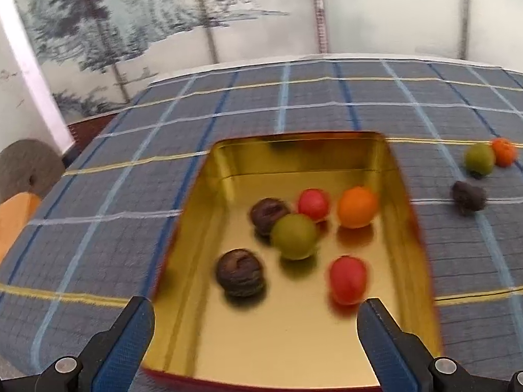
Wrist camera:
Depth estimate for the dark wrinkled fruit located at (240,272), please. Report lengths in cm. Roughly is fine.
Around 22 cm.
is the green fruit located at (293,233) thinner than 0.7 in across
No.
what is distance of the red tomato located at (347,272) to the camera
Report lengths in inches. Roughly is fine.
Around 8 in.
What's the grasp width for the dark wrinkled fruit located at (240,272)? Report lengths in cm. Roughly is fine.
Around 4 cm.
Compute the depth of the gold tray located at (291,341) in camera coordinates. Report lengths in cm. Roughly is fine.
Around 21 cm.
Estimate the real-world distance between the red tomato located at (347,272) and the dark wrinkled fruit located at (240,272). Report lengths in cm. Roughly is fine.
Around 8 cm.
